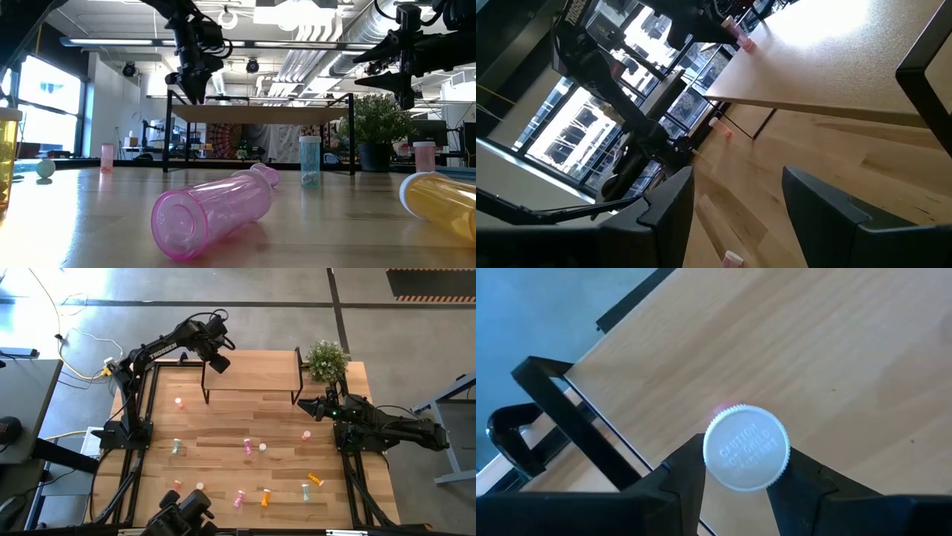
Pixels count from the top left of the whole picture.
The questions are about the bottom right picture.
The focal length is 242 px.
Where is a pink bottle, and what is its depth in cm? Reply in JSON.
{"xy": [745, 447], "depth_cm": 7.5}
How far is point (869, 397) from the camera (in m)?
0.131
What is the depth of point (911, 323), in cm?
12.8
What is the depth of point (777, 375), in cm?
12.9
